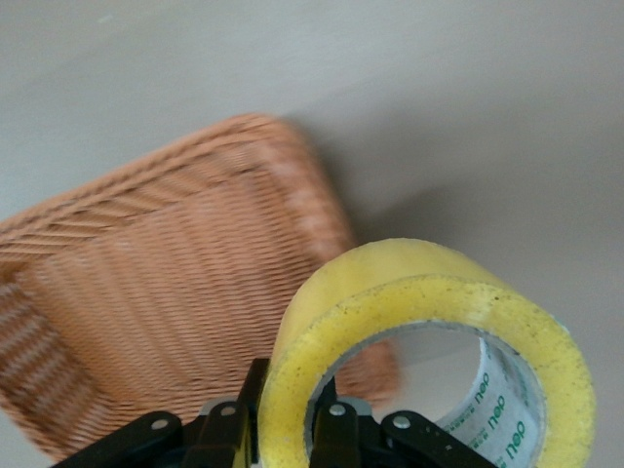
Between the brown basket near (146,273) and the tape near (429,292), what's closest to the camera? tape
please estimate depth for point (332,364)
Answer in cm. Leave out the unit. 11.7
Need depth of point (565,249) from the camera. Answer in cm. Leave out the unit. 29.5
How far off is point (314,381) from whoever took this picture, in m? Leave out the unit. 0.119
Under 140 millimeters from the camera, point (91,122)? no
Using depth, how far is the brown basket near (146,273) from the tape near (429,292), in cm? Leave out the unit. 29.2
